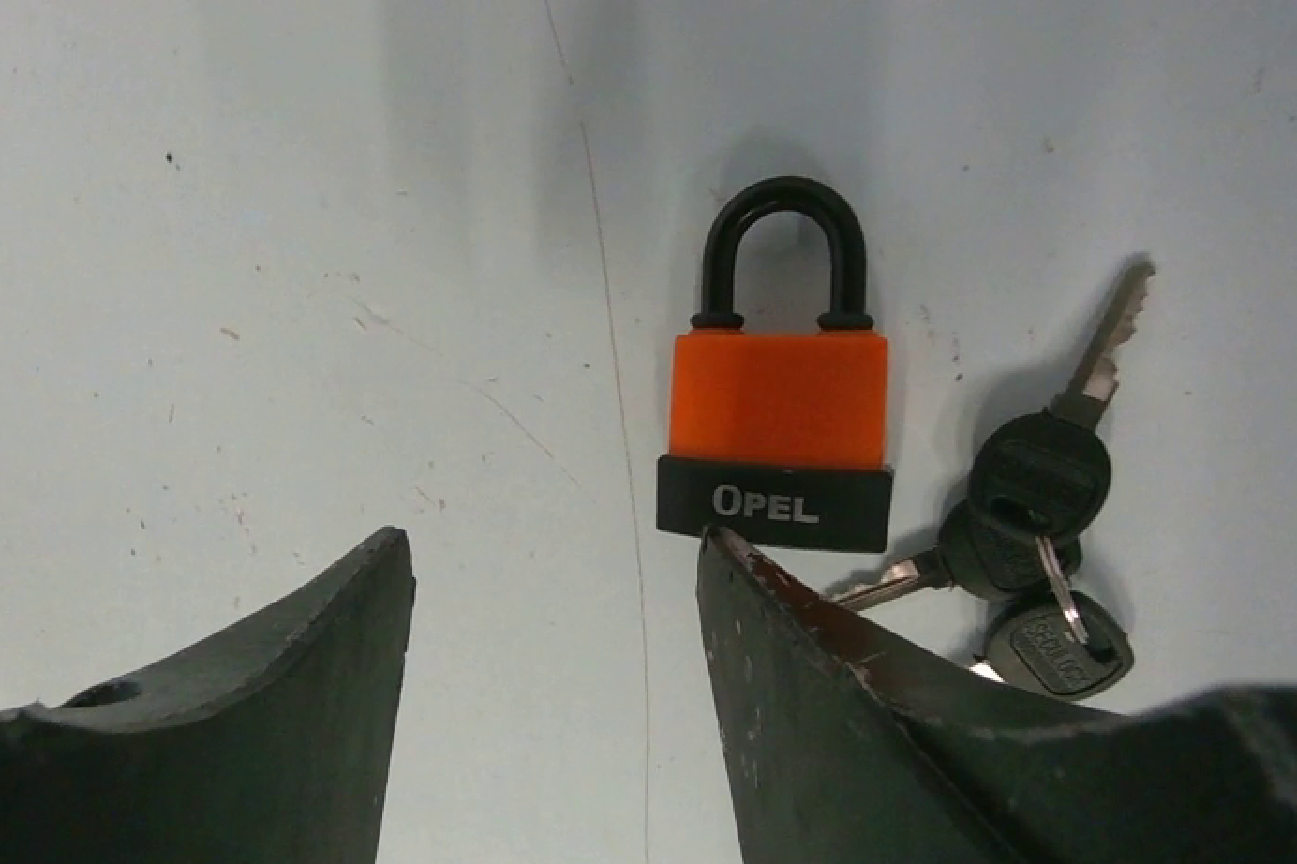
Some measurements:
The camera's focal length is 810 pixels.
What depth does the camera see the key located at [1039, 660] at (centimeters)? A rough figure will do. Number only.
16
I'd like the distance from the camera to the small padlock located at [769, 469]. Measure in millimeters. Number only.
157
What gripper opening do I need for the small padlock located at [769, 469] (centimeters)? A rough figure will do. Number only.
4
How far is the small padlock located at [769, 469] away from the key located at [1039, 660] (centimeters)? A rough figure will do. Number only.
6
